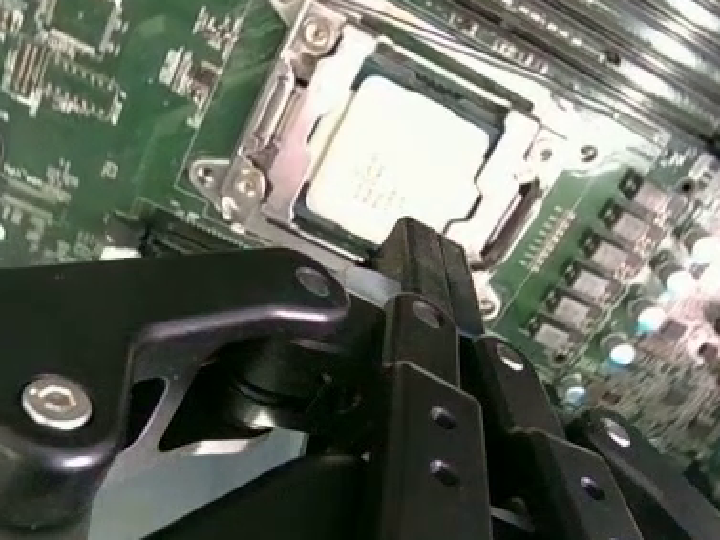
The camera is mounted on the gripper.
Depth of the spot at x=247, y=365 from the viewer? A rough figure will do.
Roughly 11 centimeters
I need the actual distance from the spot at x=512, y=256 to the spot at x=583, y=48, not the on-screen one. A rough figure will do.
Roughly 6 centimeters
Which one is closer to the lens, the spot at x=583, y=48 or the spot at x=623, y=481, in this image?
The spot at x=623, y=481
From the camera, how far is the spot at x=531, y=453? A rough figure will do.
Roughly 10 centimeters
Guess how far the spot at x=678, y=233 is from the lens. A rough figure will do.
Roughly 23 centimeters
